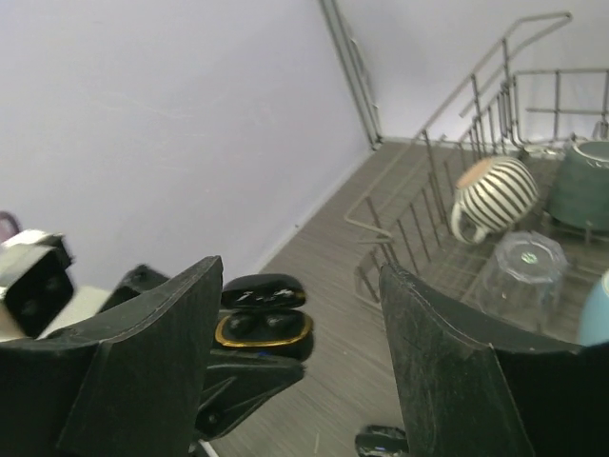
- Depth reading at the spot at pixel (479, 188)?
A) 474 millimeters B) 327 millimeters C) 688 millimeters
- A
- How far is the spot at pixel (329, 68) from where the picture was taken?
A) 815 millimeters B) 95 millimeters C) 195 millimeters D) 398 millimeters
- A
- Which sits in front relative to the camera, the spot at pixel (124, 153) or the spot at pixel (457, 158)?
A) the spot at pixel (124, 153) B) the spot at pixel (457, 158)
- A
- Tell me how far into the scene the spot at pixel (107, 390) sits, measured from the camera.
A) 66 millimeters B) 42 millimeters C) 104 millimeters
- A
- Depth-wise, which is further back, the spot at pixel (545, 304) or the spot at pixel (132, 17)?
A) the spot at pixel (132, 17) B) the spot at pixel (545, 304)
- A
